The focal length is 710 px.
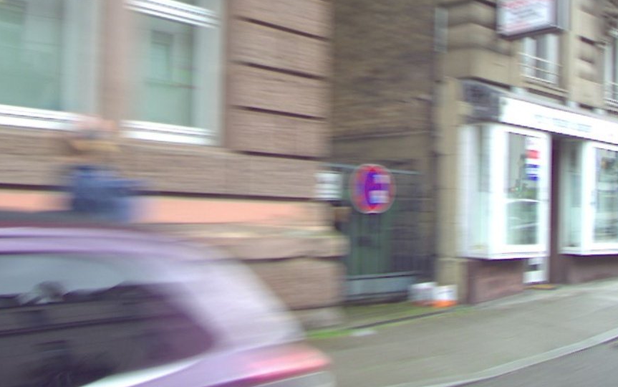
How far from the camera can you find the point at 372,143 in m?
10.6

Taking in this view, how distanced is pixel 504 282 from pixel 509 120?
2066mm

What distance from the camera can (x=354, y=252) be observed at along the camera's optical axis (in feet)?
30.6

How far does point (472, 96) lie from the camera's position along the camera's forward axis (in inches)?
371

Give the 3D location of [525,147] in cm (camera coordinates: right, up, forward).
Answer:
(302, 61, 1017)

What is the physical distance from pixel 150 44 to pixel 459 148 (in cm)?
451

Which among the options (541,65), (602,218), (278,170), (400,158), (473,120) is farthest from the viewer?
(602,218)

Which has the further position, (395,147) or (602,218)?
(602,218)

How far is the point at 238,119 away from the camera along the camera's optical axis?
653 centimetres

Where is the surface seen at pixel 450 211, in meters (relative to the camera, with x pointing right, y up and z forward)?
(1.84, -0.23, 9.44)

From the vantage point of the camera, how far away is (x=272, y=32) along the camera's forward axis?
6.78 metres

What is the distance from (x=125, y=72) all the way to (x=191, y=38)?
4.36 ft

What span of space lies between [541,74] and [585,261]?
2.84 m

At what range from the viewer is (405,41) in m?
10.3

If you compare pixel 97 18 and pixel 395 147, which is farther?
pixel 395 147

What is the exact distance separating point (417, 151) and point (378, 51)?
168cm

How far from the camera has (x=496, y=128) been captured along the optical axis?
9.08 m

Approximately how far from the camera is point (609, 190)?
12867 millimetres

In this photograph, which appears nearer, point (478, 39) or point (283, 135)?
point (283, 135)

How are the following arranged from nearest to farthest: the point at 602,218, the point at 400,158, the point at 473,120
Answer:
the point at 473,120
the point at 400,158
the point at 602,218

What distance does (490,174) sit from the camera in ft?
29.9

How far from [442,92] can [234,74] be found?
3.95 meters

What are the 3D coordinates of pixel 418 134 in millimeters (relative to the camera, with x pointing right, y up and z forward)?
(1504, 788, 9971)
